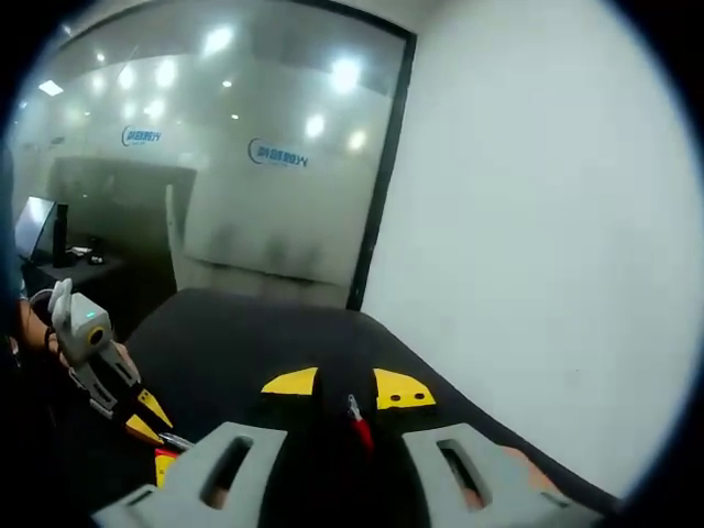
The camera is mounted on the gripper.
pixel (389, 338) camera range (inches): 27.3
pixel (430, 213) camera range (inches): 25.7
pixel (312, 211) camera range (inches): 34.8
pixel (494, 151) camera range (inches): 17.3
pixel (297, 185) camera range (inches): 33.3
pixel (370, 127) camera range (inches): 35.1
